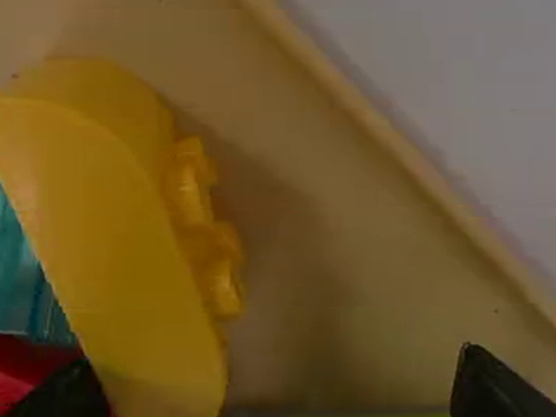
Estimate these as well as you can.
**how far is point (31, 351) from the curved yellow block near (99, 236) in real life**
3.6 centimeters

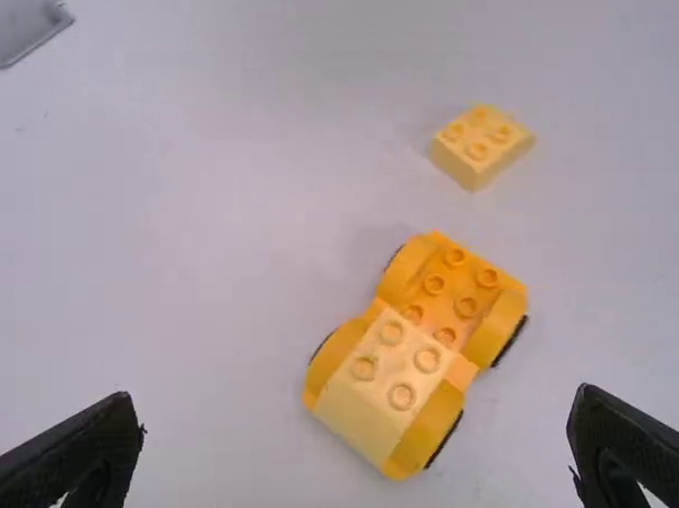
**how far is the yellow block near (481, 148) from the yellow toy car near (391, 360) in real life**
12.1 centimeters

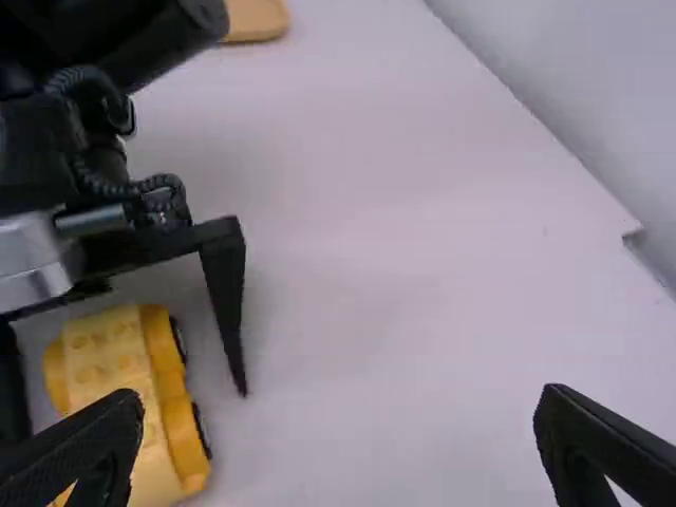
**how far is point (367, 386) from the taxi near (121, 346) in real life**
12.3 centimeters

